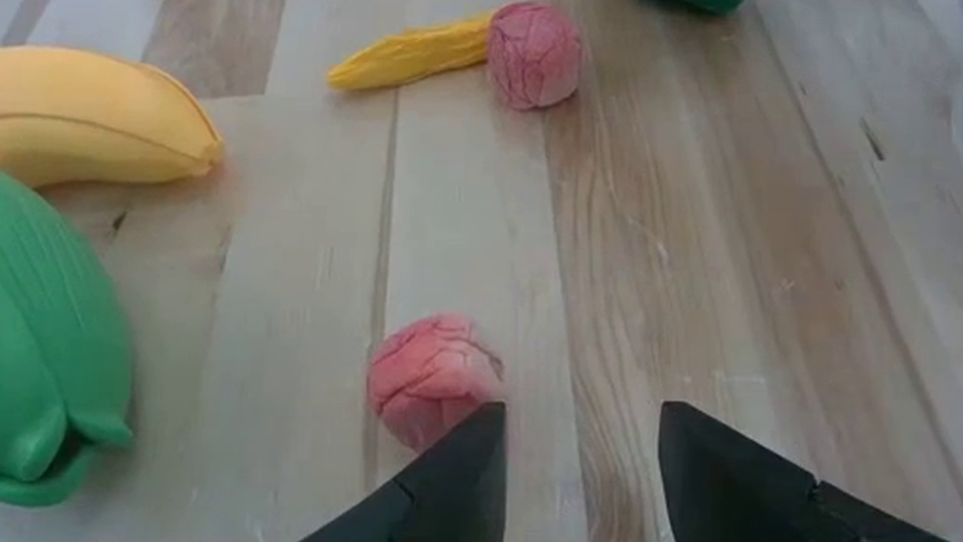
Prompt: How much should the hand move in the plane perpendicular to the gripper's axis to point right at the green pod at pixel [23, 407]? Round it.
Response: Left: 10 centimetres / up: 0 centimetres

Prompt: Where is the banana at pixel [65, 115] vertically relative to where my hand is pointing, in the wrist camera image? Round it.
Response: Up: 5 centimetres

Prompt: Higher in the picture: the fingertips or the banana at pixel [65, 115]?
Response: The banana at pixel [65, 115]

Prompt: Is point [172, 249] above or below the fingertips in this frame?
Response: Above

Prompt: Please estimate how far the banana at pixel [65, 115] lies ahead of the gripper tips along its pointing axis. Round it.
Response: Around 7 centimetres

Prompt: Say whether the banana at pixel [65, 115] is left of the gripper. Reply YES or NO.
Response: YES

